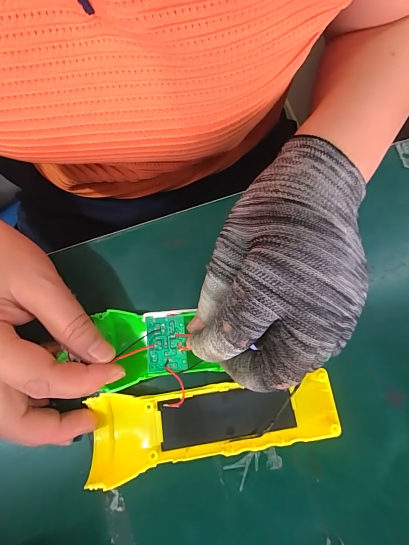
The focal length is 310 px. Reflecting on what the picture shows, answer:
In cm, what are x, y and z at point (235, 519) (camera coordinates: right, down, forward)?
(2.0, 16.0, 20.9)

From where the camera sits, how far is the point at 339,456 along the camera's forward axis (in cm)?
21.6

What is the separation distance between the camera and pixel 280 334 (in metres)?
0.152

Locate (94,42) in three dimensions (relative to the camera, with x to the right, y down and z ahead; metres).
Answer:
(-0.061, -0.126, 0.162)

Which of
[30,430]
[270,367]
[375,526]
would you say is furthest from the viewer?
[375,526]

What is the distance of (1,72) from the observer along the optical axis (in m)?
0.164

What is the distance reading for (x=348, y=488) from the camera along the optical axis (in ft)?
0.697

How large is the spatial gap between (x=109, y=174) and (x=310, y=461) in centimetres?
28.6

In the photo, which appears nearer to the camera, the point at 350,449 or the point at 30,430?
the point at 30,430

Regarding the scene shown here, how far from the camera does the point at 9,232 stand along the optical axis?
19.5 centimetres

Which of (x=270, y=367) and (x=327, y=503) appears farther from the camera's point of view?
(x=327, y=503)

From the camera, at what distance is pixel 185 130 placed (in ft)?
0.657

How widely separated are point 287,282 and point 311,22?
159 millimetres

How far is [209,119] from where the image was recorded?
0.642 feet

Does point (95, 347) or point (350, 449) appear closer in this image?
point (95, 347)

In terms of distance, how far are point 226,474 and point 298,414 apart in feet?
0.207

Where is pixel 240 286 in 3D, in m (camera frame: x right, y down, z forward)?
(0.018, 0.006, 0.152)

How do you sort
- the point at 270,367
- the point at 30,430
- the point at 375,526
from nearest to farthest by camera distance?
the point at 270,367
the point at 30,430
the point at 375,526

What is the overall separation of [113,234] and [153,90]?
120 mm

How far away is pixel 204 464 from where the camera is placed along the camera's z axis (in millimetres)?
218

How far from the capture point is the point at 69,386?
177 millimetres

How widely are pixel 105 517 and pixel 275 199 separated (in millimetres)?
230

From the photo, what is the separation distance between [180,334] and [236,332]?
69 millimetres
